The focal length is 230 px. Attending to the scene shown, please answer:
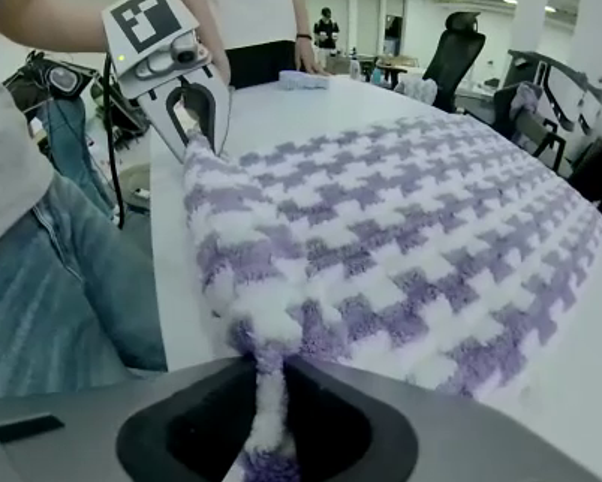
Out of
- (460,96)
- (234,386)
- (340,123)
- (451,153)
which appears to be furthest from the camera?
(460,96)

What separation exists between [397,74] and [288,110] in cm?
171.4

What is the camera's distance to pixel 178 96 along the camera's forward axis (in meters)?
0.20

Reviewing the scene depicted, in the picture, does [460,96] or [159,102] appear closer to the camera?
[159,102]

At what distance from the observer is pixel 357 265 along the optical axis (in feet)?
0.53

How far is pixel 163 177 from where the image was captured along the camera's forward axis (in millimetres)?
272

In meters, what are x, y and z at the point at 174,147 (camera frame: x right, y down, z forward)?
(-0.136, -0.104, 0.214)

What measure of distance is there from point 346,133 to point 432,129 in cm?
15.7

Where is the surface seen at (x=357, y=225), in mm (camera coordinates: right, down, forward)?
(47, -13, 190)

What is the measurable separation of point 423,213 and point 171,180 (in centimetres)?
29.5

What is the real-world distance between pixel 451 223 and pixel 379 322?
0.404ft

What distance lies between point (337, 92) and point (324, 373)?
0.60m

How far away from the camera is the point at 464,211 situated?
0.20m

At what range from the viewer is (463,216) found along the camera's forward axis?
19.3 cm

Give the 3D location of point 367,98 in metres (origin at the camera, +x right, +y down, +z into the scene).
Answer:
(0.158, -0.325, 0.466)

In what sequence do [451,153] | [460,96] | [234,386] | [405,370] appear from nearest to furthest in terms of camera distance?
[234,386] < [405,370] < [451,153] < [460,96]

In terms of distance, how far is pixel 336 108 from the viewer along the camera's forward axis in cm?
40.6

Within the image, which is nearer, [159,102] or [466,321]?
[466,321]

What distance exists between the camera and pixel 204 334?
135 millimetres

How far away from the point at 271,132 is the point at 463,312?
333 millimetres

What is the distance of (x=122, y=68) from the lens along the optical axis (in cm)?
14.6

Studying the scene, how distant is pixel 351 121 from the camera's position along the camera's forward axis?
35.4cm

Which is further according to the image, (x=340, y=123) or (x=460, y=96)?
(x=460, y=96)
